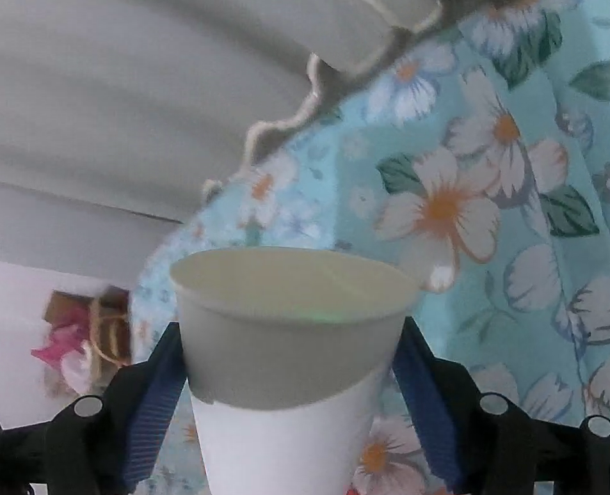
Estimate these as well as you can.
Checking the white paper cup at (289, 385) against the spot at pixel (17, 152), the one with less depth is the white paper cup at (289, 385).
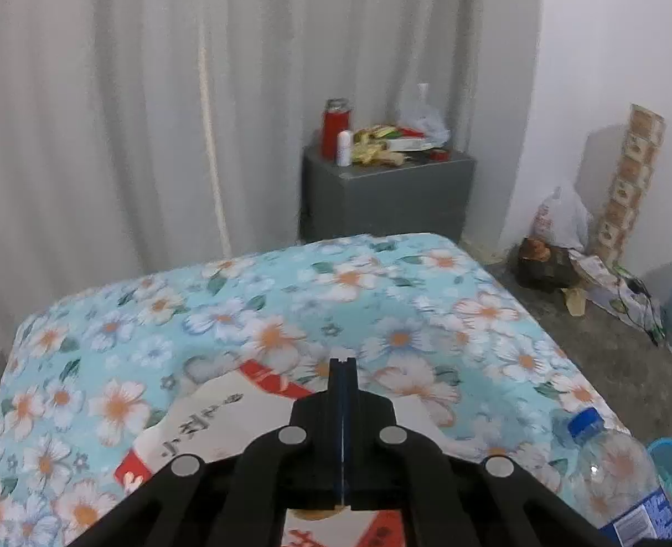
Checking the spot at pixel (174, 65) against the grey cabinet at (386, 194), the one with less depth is the spot at pixel (174, 65).
